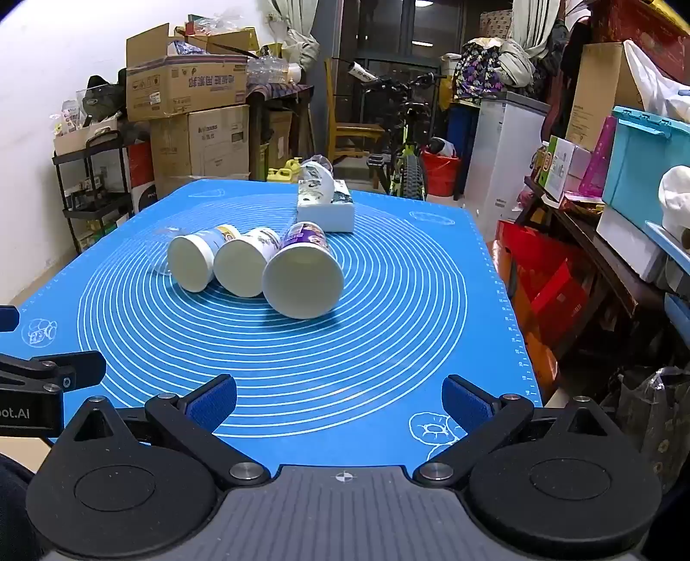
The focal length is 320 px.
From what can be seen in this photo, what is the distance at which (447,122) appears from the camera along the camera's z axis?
6.867ft

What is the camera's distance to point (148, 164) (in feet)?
3.527

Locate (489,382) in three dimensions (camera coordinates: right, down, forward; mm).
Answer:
(139, 75, 281)

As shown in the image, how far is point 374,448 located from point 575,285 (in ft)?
2.539

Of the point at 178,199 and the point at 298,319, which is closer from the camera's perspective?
the point at 298,319

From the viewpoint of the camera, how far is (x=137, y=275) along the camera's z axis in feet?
1.246

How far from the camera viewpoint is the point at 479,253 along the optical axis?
19.65 inches

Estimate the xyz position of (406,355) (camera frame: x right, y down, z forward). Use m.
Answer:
(0.060, 0.050, 0.305)

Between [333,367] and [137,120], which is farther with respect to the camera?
[137,120]

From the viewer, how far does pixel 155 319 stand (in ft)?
1.037

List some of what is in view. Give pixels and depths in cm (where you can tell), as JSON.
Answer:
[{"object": "white tissue box", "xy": [326, 207], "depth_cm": 47.8}, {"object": "clear plastic cup", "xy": [164, 255]}]

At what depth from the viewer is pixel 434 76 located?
1293 mm

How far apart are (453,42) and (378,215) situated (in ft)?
9.888

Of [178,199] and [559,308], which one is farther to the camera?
[559,308]

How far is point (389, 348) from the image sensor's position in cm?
31.1

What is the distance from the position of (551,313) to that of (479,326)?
60.6 cm

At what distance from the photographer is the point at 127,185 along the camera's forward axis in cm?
103.2

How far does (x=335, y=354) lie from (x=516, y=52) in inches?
81.12
